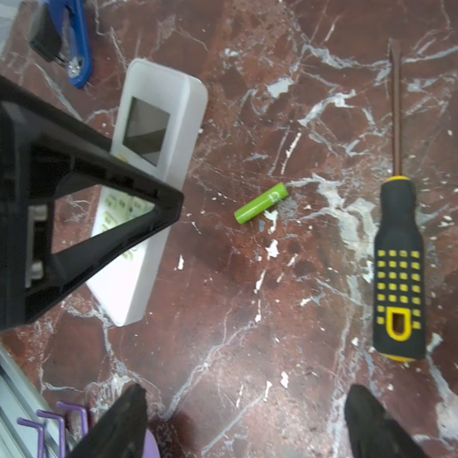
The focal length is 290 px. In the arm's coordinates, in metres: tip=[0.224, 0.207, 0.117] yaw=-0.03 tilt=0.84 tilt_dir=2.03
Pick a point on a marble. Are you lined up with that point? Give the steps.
Marble: pixel (286, 328)
Spot straight below the gripper: (318, 354)
Offset right in the picture ≈ -0.020 m
Offset up in the picture ≈ 0.014 m
Picture right, in the arm's axes = (cos(yaw), sin(yaw)) = (cos(-0.03), sin(-0.03)) = (1.000, -0.030)
Picture up, in the arm's axes = (-sin(yaw), cos(yaw)) = (0.030, 1.000)
Move = offset right × picture right + offset up × picture up = -0.020 × (1.000, -0.030) + 0.014 × (0.030, 1.000) = (-0.020, 0.015) m
Goal = tip + move = (0.224, 0.207) + (-0.020, 0.015) = (0.204, 0.222) m
Length of the move = √((-0.020)² + 0.015²) = 0.025 m
Lined up (within 0.02 m)? 0.025 ≥ 0.02, so no
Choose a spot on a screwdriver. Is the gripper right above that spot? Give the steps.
Screwdriver: pixel (399, 266)
Spot straight below the gripper: (318, 354)
Offset right in the picture ≈ 0.052 m
Offset up in the picture ≈ 0.047 m
Picture right, in the arm's axes = (cos(yaw), sin(yaw)) = (cos(-0.03), sin(-0.03)) = (1.000, -0.030)
Picture up, in the arm's axes = (-sin(yaw), cos(yaw)) = (0.030, 1.000)
Move = offset right × picture right + offset up × picture up = 0.052 × (1.000, -0.030) + 0.047 × (0.030, 1.000) = (0.053, 0.045) m
Goal = tip + move = (0.224, 0.207) + (0.053, 0.045) = (0.277, 0.252) m
Length of the move = √(0.053² + 0.045²) = 0.070 m
Lined up (within 0.02 m)? 0.070 ≥ 0.02, so no
